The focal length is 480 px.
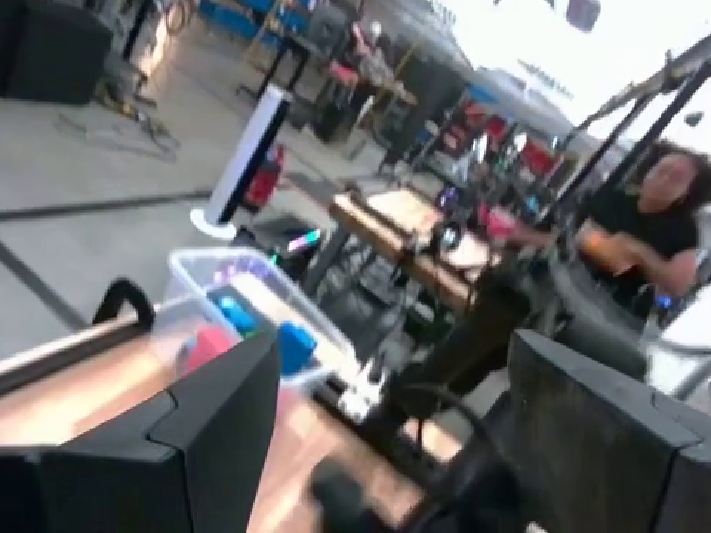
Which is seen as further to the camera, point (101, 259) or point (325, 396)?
point (101, 259)

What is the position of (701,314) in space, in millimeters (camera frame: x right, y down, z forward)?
(3328, 463, 4566)

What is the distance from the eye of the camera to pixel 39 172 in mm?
2466

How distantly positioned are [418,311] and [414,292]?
189 millimetres

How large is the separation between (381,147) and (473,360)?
4.86m

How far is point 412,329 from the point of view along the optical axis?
3015 mm

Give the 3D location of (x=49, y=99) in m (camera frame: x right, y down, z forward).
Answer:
(-2.006, -1.094, 3.129)

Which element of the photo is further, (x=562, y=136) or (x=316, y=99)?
(x=316, y=99)

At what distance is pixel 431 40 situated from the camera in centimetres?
470.1

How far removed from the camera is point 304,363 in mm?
707

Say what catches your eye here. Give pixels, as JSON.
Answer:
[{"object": "person", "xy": [649, 208]}]

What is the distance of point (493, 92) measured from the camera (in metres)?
4.57

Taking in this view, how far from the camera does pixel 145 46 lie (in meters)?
4.20

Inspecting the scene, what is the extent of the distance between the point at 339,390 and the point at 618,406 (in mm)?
792

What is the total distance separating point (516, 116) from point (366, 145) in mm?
1616

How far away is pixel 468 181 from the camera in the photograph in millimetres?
3170

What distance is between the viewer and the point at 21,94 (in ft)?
9.68
